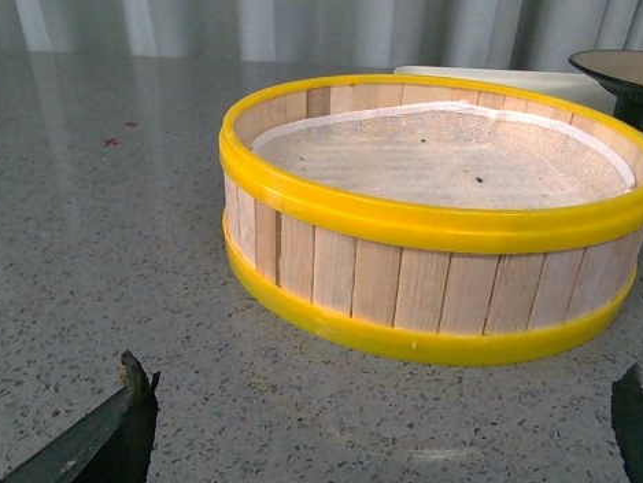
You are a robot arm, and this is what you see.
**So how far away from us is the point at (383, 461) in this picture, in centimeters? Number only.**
17.7

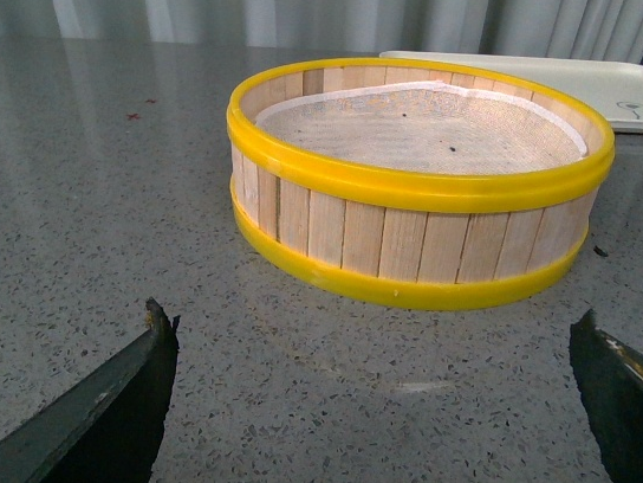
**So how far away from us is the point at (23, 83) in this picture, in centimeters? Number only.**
51.2

